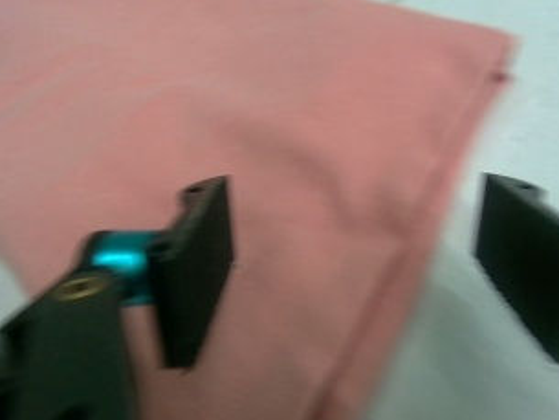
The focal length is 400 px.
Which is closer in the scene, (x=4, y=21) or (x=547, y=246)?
(x=547, y=246)

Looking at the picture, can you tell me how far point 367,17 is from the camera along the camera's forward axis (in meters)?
0.176

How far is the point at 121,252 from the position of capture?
7.4cm

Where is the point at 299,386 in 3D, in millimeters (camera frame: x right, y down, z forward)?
(5, 44, 100)

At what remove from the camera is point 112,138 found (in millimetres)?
151

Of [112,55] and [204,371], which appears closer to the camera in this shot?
[204,371]

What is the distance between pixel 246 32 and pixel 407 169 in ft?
0.354

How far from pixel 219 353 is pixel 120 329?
0.121 feet

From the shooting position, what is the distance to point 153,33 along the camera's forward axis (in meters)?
0.197

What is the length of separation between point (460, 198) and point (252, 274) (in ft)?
0.232

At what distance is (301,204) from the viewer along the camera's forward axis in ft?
0.423

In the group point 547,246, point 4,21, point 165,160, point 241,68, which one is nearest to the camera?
point 547,246

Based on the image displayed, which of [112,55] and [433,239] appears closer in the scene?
[433,239]

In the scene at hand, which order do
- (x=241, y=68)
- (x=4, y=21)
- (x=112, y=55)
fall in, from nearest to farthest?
1. (x=241, y=68)
2. (x=112, y=55)
3. (x=4, y=21)

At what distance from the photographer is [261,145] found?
0.144 m

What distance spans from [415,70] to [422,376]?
11.4cm

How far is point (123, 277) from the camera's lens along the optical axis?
7.2cm

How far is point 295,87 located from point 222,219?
85 mm

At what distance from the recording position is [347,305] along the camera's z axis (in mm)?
108

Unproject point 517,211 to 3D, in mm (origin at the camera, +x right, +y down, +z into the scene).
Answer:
(48, 0, 76)

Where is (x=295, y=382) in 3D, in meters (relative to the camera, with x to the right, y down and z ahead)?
(0.004, 0.043, 0.100)

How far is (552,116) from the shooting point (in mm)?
132

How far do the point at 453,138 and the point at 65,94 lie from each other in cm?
16.3
